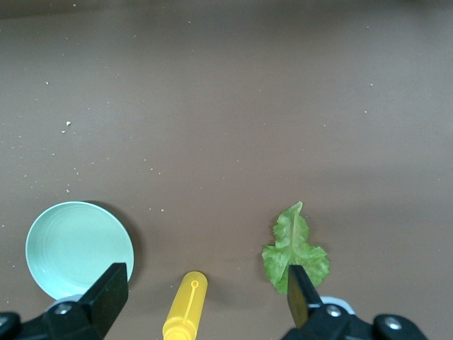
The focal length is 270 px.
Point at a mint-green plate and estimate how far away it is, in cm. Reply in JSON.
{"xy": [76, 239], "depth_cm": 50.3}
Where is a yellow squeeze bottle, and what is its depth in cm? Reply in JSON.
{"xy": [181, 324], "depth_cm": 36.9}
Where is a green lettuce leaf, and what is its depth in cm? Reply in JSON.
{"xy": [291, 249], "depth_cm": 48.5}
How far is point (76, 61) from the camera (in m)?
0.473
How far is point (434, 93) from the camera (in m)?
0.458
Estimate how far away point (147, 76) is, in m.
0.471
